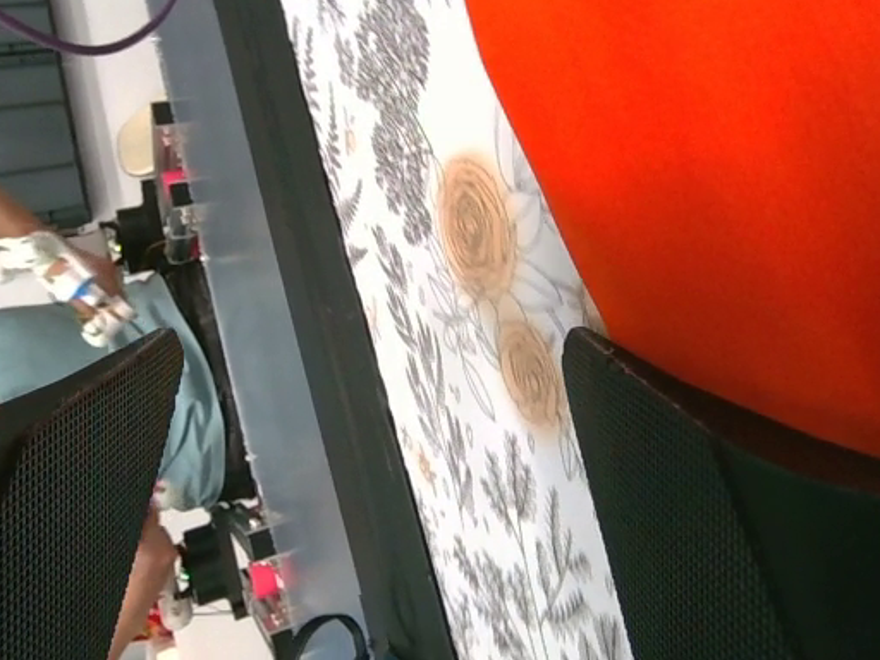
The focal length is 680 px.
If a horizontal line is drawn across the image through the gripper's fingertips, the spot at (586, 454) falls below it.
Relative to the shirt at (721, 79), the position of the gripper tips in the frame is lower.
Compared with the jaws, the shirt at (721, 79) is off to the right.
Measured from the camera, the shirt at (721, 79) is 10 cm away.
